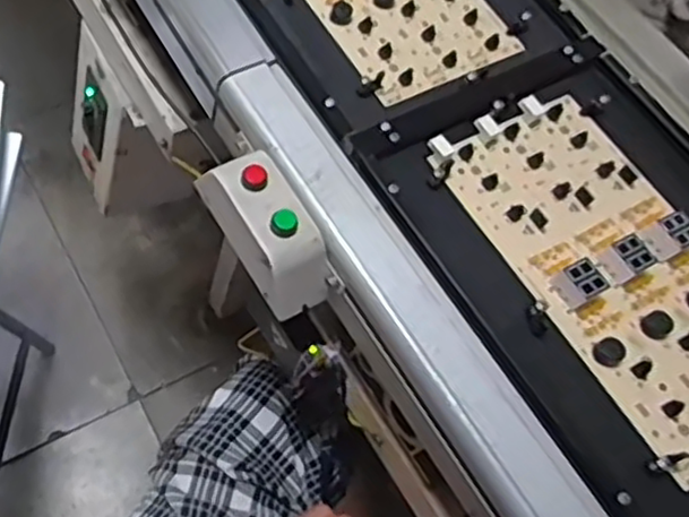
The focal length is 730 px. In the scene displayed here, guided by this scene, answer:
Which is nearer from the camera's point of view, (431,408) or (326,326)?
(431,408)

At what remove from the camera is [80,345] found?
121.8 cm

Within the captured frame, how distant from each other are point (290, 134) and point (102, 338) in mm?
828

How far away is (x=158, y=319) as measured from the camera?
1.234 m

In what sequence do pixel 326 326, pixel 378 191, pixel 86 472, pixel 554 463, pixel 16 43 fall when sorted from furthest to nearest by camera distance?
pixel 16 43 > pixel 86 472 > pixel 326 326 > pixel 378 191 > pixel 554 463

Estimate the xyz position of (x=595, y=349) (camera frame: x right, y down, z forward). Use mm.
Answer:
(150, 57, 509)

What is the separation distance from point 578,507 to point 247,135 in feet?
1.041

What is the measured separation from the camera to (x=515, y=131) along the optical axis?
0.582 meters

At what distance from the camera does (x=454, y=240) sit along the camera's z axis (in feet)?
1.720

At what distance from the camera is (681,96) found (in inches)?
24.58

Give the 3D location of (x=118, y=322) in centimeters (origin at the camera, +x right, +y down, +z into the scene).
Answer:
(-39.2, 11.2, 121.5)

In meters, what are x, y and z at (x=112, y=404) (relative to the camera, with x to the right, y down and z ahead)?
(-0.388, 0.245, 1.171)

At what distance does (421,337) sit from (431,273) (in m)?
0.050

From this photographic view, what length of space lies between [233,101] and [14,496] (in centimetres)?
84.9

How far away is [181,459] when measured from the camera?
2.146 feet

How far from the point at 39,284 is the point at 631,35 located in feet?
3.189

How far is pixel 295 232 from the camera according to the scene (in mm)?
489

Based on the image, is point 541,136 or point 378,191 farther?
point 541,136

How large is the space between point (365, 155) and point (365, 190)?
0.026m

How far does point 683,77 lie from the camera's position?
24.86 inches

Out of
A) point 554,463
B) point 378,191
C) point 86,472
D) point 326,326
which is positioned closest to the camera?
point 554,463

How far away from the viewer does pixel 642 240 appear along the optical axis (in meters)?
0.559

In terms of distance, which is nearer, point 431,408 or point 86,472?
point 431,408
